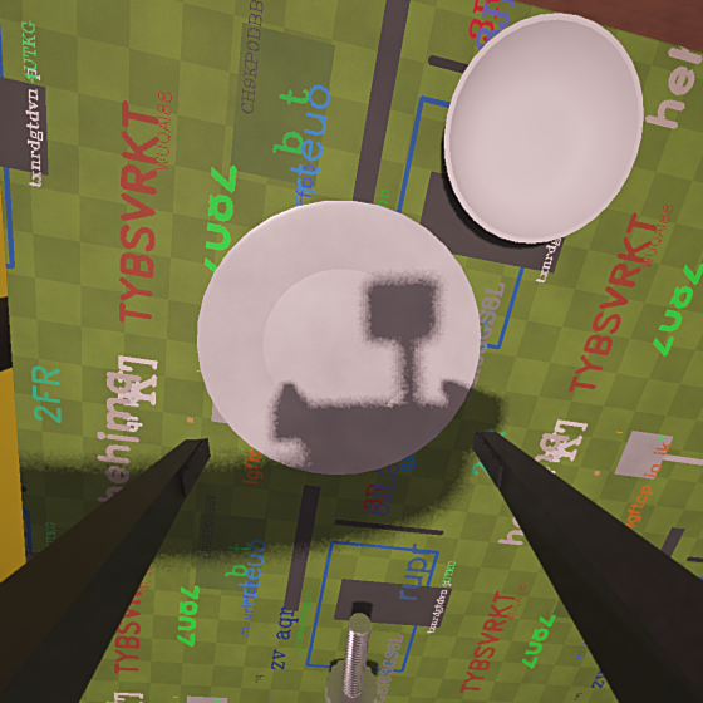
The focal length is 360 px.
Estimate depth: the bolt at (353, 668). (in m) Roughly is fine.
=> Around 0.32 m.
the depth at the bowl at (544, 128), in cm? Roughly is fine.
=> I'd say 24 cm.
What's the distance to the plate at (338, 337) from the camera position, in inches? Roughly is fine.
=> That's 10 in.
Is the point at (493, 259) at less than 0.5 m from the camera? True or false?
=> true
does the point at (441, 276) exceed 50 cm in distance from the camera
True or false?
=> false
